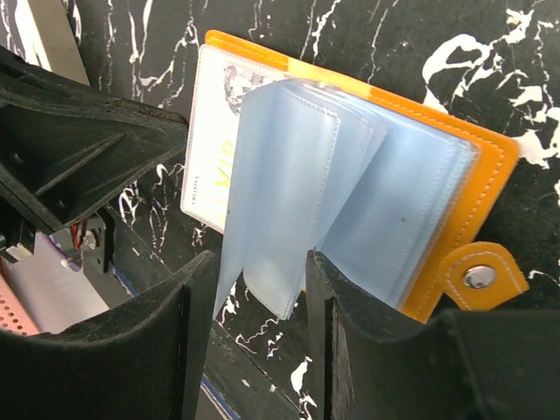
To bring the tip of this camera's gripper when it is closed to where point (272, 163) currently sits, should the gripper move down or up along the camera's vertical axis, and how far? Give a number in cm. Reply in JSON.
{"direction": "up", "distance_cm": 3.8}

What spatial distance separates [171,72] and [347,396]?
0.733 ft

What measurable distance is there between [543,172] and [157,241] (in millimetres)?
256

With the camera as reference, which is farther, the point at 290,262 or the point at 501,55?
the point at 290,262

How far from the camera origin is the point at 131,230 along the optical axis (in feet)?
1.086

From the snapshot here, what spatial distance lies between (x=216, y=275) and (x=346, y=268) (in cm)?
5.5

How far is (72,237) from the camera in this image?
414mm

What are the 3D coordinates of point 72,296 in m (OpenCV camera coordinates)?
(-0.267, 0.111, 0.482)

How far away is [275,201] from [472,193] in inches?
2.87

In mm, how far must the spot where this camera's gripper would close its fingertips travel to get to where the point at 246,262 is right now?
31

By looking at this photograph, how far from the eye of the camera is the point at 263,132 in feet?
0.493

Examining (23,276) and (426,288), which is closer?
(426,288)

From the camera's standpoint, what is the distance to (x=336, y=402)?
0.075 metres

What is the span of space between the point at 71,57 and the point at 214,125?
19.4 centimetres

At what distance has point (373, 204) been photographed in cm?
14.7

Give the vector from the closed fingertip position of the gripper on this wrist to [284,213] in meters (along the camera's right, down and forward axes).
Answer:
(0.010, -0.018, 0.007)

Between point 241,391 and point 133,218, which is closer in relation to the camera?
point 241,391

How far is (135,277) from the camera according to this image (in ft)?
1.152

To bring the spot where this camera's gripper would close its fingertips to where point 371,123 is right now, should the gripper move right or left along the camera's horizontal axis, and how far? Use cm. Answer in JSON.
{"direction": "right", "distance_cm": 4.1}

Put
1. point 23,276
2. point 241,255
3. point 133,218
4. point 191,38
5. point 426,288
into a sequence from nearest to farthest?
point 426,288 → point 241,255 → point 191,38 → point 133,218 → point 23,276

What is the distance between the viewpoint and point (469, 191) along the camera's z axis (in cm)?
13.0

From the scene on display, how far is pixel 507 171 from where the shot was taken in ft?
0.406

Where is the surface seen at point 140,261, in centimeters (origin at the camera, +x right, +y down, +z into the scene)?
(-12.4, 4.5, 33.5)

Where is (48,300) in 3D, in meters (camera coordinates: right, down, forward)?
(-0.350, 0.137, 0.566)

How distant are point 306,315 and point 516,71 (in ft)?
0.482

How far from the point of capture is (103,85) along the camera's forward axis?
29.8 centimetres

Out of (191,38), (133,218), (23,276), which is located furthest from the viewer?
(23,276)
